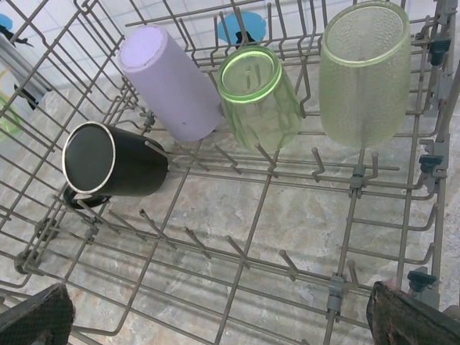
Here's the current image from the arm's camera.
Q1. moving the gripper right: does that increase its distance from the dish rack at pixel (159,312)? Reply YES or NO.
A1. YES

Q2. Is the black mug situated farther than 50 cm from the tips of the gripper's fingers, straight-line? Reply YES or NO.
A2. NO

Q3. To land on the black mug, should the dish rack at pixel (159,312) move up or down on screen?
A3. up

